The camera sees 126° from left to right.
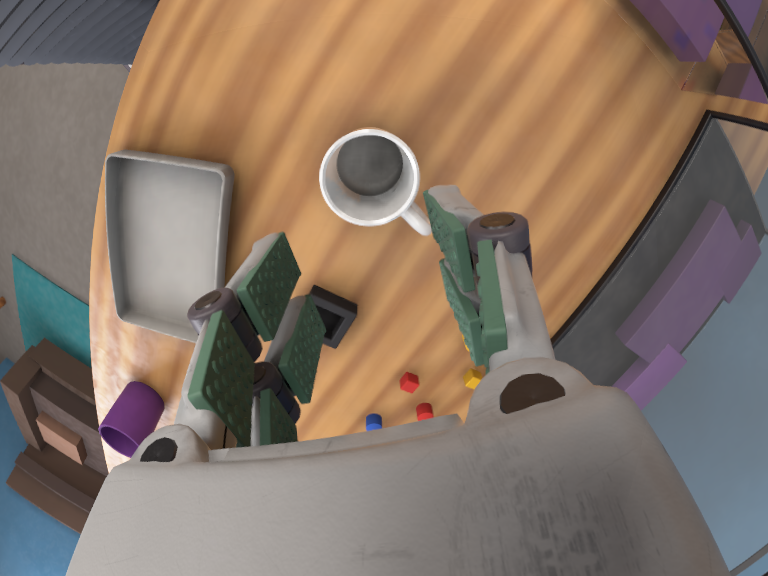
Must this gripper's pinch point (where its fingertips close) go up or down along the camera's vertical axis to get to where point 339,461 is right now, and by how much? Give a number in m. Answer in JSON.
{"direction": "down", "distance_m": 0.020}

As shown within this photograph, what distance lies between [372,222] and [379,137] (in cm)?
8.7

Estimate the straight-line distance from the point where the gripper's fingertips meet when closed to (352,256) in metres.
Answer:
0.21

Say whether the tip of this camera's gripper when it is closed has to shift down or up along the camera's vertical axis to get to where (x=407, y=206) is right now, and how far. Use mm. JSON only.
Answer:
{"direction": "up", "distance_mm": 57}

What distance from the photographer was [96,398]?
447 millimetres

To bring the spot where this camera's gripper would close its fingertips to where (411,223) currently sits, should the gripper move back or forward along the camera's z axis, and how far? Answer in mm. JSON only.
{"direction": "forward", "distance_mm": 130}

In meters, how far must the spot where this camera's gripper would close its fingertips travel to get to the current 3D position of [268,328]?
0.04

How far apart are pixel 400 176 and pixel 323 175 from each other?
0.09 meters

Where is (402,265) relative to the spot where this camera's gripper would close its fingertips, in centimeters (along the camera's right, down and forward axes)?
(2.4, -2.1, 21.8)

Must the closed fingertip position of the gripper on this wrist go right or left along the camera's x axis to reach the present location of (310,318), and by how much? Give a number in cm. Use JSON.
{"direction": "left", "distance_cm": 2.5}

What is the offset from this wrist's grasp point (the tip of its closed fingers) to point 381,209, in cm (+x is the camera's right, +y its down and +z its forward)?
(0.3, -6.0, 13.8)

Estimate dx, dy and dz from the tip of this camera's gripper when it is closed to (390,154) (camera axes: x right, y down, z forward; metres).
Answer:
(0.011, -0.115, 0.159)

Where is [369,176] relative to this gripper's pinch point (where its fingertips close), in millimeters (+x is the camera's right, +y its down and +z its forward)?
(-7, -97, 168)

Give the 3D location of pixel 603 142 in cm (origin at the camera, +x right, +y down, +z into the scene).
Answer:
(22.4, -14.8, 28.6)

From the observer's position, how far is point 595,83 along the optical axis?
0.26 m

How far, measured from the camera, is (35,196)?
1.06 metres

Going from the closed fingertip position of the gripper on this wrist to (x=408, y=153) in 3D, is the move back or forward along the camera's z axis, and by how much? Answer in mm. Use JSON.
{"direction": "forward", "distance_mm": 96}

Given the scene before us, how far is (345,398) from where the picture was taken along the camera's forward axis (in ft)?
1.44

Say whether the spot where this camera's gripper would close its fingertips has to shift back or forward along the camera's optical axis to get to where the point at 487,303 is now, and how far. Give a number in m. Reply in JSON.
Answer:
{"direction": "back", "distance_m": 0.071}

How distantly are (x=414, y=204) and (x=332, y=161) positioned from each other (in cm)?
8.1
